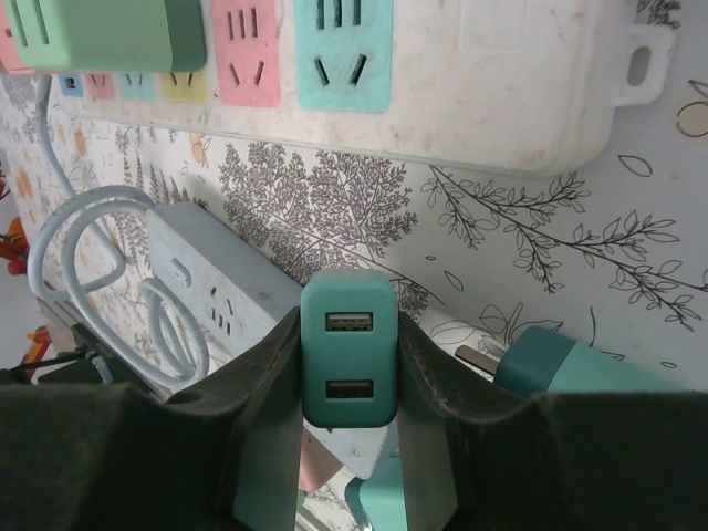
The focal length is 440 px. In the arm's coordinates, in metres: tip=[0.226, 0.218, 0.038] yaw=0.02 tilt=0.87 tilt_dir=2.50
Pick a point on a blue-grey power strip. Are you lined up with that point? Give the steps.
Blue-grey power strip: at (220, 277)
Where the gripper would land, going straight down: (398, 295)
Gap right in the picture ≈ -0.078 m
Gap up in the picture ≈ -0.006 m, ignoring height (the point only appears above the landing spot because of the viewpoint)
Picture right, in the arm's axes = (cos(yaw), sin(yaw)) = (cos(0.02), sin(0.02)) = (1.000, 0.020)
Picture up, in the arm's axes = (-sin(yaw), cos(yaw)) = (-0.020, 1.000)
Move = gap right × picture right + gap up × picture up = -0.078 × (1.000, 0.020) + (-0.006) × (-0.020, 1.000) = (-0.078, -0.008) m
New position = tip + move = (0.226, 0.218) + (-0.078, -0.008) = (0.148, 0.210) m
Distance to move = √((-0.078)² + (-0.008)²) = 0.078 m
Lined up (within 0.02 m)? 0.078 ≥ 0.02, so no
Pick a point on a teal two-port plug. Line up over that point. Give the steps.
Teal two-port plug: at (349, 347)
Where the gripper would land, going straight down: (398, 295)
Gap right in the picture ≈ 0.023 m, ignoring height (the point only appears left of the landing spot because of the viewpoint)
Gap up in the picture ≈ 0.011 m, ignoring height (the point only appears below the landing spot because of the viewpoint)
Picture right, in the arm's axes = (cos(yaw), sin(yaw)) = (cos(0.02), sin(0.02)) = (1.000, 0.020)
Picture up, in the arm's axes = (-sin(yaw), cos(yaw)) = (-0.020, 1.000)
Move = gap right × picture right + gap up × picture up = 0.023 × (1.000, 0.020) + 0.011 × (-0.020, 1.000) = (0.023, 0.011) m
New position = tip + move = (0.226, 0.218) + (0.023, 0.011) = (0.249, 0.229) m
Distance to move = √(0.023² + 0.011²) = 0.025 m
Lined up before the move (within 0.02 m)? 0.025 ≥ 0.02, so no
